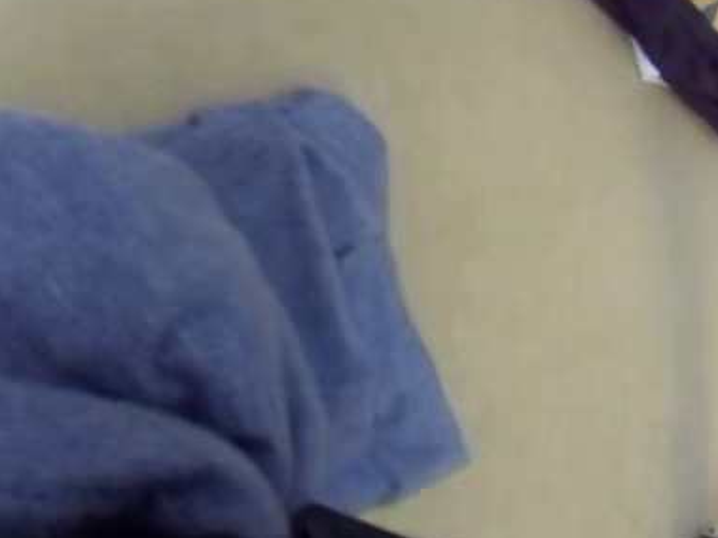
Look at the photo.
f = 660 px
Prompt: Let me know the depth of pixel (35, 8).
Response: 19.0 centimeters.

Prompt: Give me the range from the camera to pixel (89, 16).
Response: 20.2 centimeters.

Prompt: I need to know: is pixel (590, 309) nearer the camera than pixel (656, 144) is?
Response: Yep.

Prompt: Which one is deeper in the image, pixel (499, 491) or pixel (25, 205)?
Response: Pixel (499, 491).

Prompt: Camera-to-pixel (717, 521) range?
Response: 53.0 centimeters.

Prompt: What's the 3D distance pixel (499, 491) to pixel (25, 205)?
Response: 29.1 centimeters.

